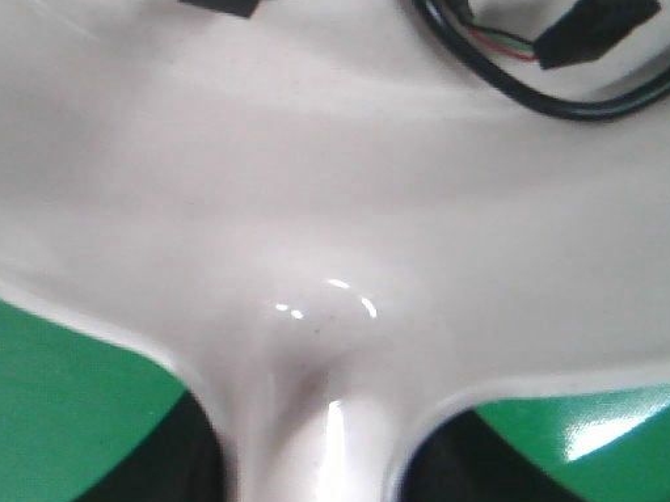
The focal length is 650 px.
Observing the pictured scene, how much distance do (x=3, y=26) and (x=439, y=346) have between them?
106 mm

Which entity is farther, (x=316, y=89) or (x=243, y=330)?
(x=316, y=89)

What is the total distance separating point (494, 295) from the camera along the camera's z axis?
0.386 ft

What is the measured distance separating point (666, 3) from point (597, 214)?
0.141 feet

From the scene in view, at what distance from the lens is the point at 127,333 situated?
10.1 centimetres

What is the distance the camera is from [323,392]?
120 millimetres

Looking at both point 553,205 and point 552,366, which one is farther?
point 553,205

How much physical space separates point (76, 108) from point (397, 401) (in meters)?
0.082

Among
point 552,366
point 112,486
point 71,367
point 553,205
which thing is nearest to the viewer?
point 112,486

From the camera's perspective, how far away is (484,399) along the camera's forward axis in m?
0.089

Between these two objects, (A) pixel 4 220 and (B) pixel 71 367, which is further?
(B) pixel 71 367

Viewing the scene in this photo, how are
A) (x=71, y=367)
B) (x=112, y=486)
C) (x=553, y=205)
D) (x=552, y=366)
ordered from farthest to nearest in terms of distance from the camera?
1. (x=71, y=367)
2. (x=553, y=205)
3. (x=552, y=366)
4. (x=112, y=486)

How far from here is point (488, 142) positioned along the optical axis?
0.461ft

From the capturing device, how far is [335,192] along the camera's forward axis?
0.428 feet

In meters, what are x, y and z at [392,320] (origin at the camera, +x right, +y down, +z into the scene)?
(0.011, 0.013, 0.123)

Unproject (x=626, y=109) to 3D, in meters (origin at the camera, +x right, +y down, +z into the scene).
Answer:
(0.058, -0.029, 0.132)

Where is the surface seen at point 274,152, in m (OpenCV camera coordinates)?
(-0.013, -0.021, 0.135)

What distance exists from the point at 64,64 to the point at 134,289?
0.165 ft

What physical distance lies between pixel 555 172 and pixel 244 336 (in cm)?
7.0

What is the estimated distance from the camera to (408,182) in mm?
135

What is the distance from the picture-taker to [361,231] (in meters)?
0.127

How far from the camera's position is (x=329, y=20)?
0.453ft

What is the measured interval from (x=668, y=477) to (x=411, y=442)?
0.154 meters
